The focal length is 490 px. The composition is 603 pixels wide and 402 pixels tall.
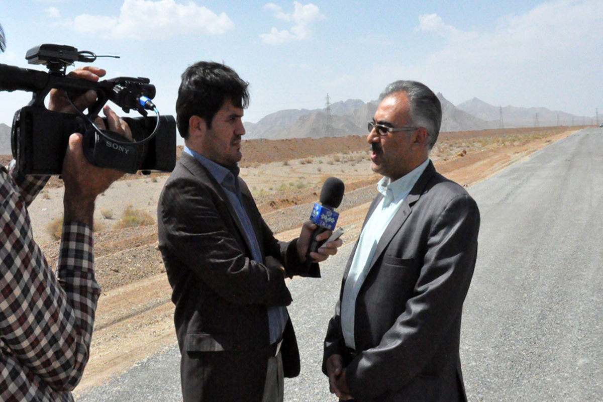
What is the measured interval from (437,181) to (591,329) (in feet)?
12.9

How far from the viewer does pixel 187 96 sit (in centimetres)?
223

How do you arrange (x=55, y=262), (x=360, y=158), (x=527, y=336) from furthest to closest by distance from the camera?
(x=360, y=158), (x=55, y=262), (x=527, y=336)

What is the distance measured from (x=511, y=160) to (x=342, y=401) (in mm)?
26247

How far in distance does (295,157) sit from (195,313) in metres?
53.8

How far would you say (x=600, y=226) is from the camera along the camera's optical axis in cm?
955

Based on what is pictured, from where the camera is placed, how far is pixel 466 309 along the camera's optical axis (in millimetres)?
5746

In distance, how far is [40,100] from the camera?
5.01 feet

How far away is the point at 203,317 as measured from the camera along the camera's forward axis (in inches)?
83.2

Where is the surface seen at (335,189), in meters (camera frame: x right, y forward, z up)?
(0.18, 2.58, 0.06)

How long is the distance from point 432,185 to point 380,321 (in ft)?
2.19

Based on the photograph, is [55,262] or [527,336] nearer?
[527,336]

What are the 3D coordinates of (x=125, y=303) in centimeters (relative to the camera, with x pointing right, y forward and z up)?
(-243, 679, -142)

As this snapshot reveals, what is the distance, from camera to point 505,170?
67.0 ft

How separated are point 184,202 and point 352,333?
1002mm

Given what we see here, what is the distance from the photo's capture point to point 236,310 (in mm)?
2135

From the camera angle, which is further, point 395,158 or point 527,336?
point 527,336

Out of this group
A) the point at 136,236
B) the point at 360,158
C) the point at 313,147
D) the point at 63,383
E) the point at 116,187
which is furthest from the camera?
the point at 313,147

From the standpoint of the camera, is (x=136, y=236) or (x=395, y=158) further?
(x=136, y=236)

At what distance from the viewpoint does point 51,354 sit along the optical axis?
1.27 metres

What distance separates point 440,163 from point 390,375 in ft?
91.7

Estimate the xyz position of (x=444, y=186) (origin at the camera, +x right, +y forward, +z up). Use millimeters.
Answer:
(638, 2203, 64)

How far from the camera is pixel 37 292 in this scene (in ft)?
3.97
